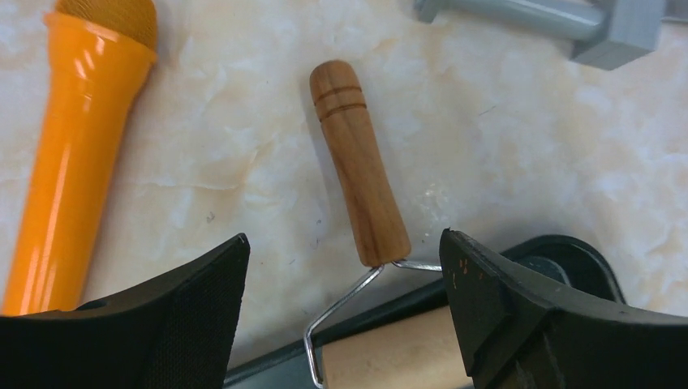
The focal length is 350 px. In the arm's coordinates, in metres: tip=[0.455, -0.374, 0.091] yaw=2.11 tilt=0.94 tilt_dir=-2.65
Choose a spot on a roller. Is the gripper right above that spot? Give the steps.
Roller: pixel (361, 186)
Spot straight below the gripper: (342, 233)
Offset right in the picture ≈ 0.010 m
Offset up in the picture ≈ 0.026 m
Picture right, in the arm's axes = (cos(yaw), sin(yaw)) = (cos(2.11), sin(2.11)) = (-0.513, 0.858)
Picture up, in the arm's axes = (-sin(yaw), cos(yaw)) = (-0.858, -0.513)
Move = offset right · picture right + offset up · picture up = 0.010 · (-0.513, 0.858) + 0.026 · (-0.858, -0.513) = (-0.027, -0.005) m
Target = tip + move = (0.455, -0.374) + (-0.027, -0.005) = (0.428, -0.379) m
Distance to move = √((-0.027)² + (-0.005)²) = 0.027 m
Lined up (within 0.02 m)? 0.027 ≥ 0.02, so no
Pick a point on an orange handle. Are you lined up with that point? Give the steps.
Orange handle: pixel (73, 162)
Spot straight below the gripper: (342, 233)
Offset right in the picture ≈ -0.139 m
Offset up in the picture ≈ 0.037 m
Picture right, in the arm's axes = (cos(yaw), sin(yaw)) = (cos(2.11), sin(2.11)) = (-0.513, 0.858)
Picture up, in the arm's axes = (-sin(yaw), cos(yaw)) = (-0.858, -0.513)
Move = offset right · picture right + offset up · picture up = -0.139 · (-0.513, 0.858) + 0.037 · (-0.858, -0.513) = (0.040, -0.138) m
Target = tip + move = (0.455, -0.374) + (0.040, -0.138) = (0.495, -0.512) m
Distance to move = √(0.040² + (-0.138)²) = 0.144 m
Lined up (within 0.02 m)? 0.144 ≥ 0.02, so no
